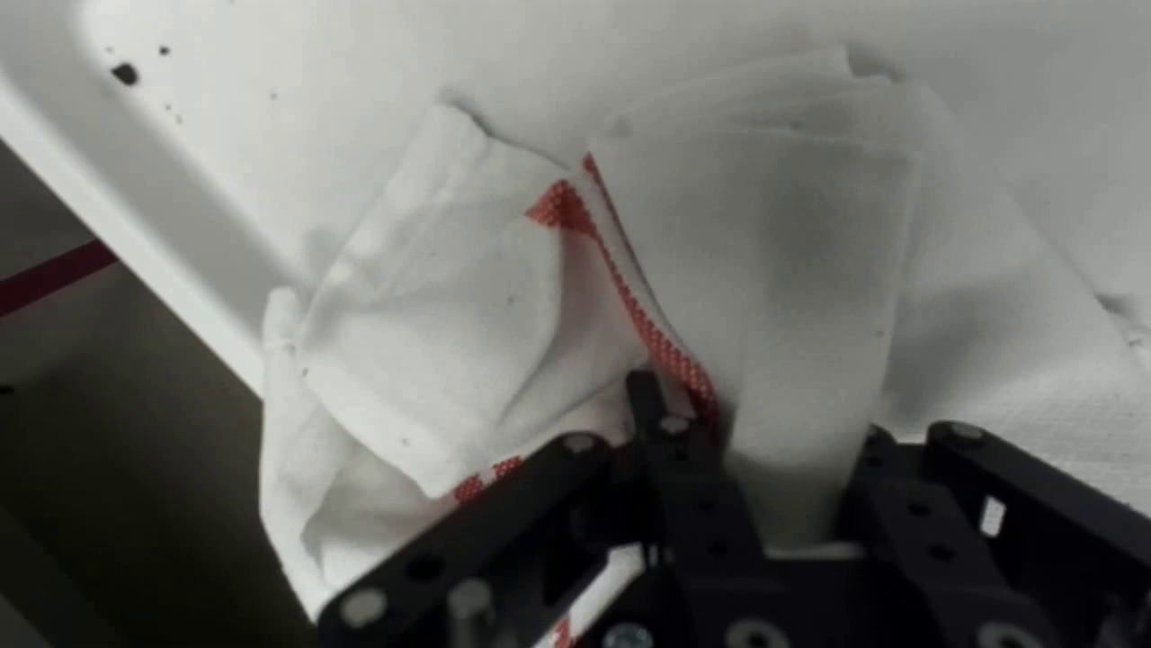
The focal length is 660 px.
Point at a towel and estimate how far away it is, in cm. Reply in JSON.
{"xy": [780, 248], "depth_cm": 13.0}
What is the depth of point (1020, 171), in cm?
14.8
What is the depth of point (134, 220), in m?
0.165
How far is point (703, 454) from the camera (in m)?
0.113
